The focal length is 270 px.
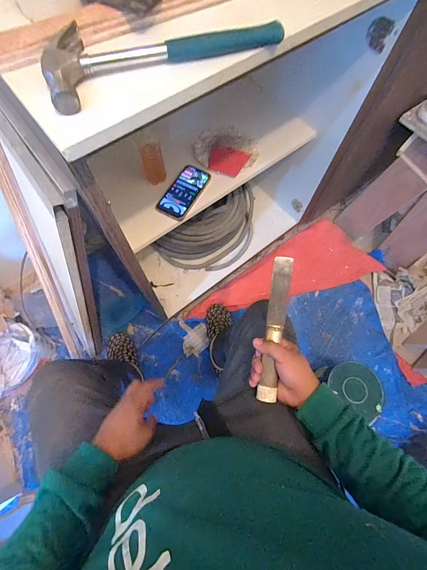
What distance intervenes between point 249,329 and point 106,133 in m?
0.436

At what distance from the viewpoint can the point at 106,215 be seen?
397mm

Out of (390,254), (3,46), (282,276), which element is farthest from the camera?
(390,254)

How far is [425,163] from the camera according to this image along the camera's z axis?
87.3 centimetres

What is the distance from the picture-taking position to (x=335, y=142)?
795 mm

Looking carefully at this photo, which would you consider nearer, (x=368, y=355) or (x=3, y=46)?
(x=3, y=46)

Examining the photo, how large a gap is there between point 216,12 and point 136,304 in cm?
92.3

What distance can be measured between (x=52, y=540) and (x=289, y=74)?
103.9 cm

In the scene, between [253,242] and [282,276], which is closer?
[282,276]

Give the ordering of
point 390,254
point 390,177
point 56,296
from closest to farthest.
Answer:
1. point 56,296
2. point 390,177
3. point 390,254

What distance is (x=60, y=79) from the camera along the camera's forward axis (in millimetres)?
248

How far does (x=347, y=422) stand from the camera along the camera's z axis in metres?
0.394

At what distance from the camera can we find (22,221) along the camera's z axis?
0.634 m

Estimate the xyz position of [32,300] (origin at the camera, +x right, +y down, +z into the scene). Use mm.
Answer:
(-669, 58, 1004)

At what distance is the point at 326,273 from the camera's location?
3.827ft

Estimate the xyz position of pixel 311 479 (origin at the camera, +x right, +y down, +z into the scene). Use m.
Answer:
(0.132, 0.263, 0.368)

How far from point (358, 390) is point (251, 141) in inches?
31.53

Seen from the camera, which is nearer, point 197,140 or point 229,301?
point 197,140

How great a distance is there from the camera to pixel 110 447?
40.1 cm

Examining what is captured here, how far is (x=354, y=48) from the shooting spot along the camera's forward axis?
0.616 meters

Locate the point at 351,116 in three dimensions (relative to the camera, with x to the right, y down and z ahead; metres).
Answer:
(0.361, -0.442, 0.712)

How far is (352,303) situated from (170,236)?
2.558 feet

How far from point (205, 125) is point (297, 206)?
463 mm
